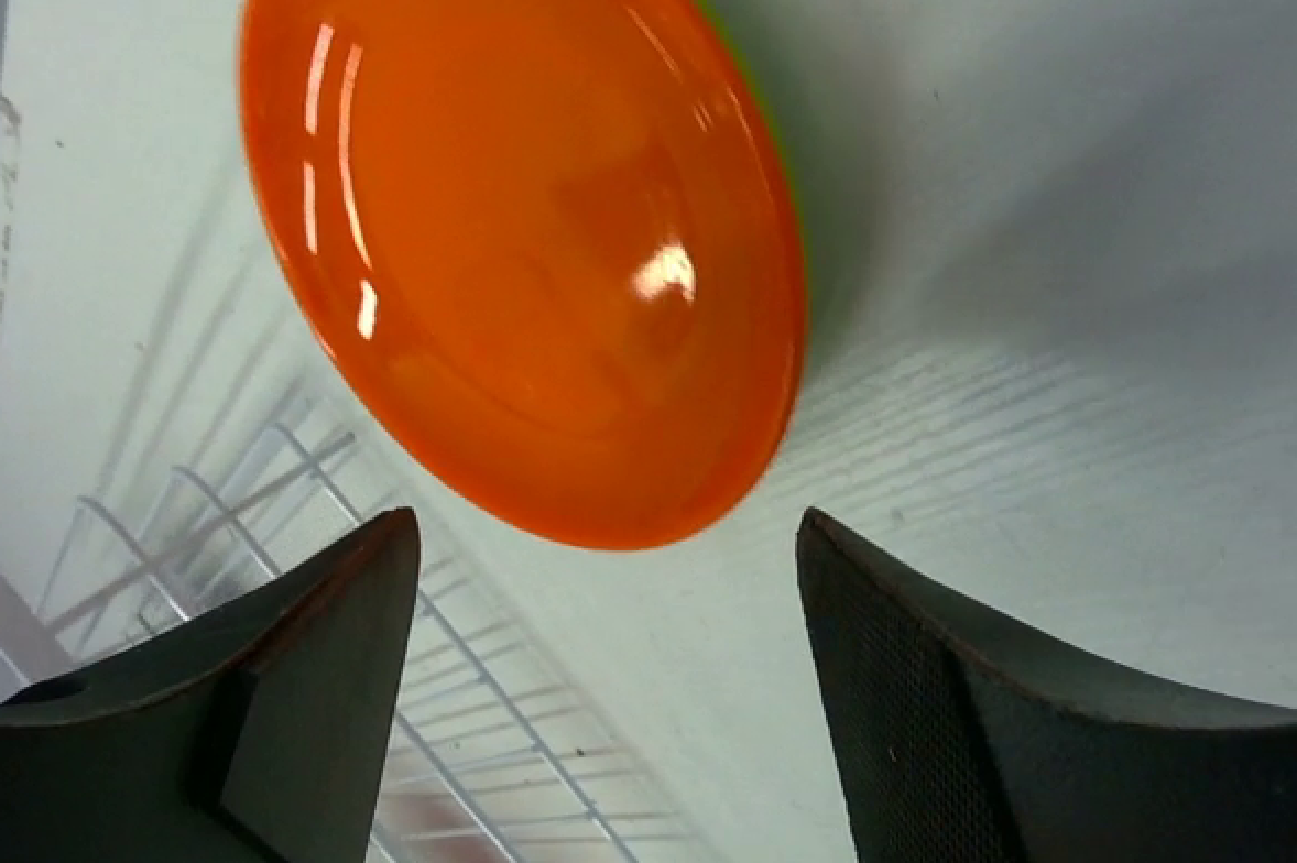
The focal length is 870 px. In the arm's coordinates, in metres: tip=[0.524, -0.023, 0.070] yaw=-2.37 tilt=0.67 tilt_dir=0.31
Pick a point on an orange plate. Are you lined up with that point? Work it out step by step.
Orange plate: at (527, 205)
Spot straight below the gripper: (720, 377)
Offset right in the image ≈ -0.050 m
Offset up in the image ≈ 0.025 m
Image right, in the arm's axes = (cos(yaw), sin(yaw)) = (cos(-2.37), sin(-2.37)) = (-0.717, -0.697)
Image up, in the arm's axes = (-sin(yaw), cos(yaw)) = (0.697, -0.717)
Move = offset right * image right + offset up * image up = -0.050 * (-0.717, -0.697) + 0.025 * (0.697, -0.717) = (0.053, 0.017) m
New position = tip + move = (0.524, -0.023) + (0.053, 0.017) = (0.577, -0.006) m
Distance to move = sqrt(0.053^2 + 0.017^2) = 0.056 m
Lined up (within 0.02 m)? 0.056 >= 0.02, so no
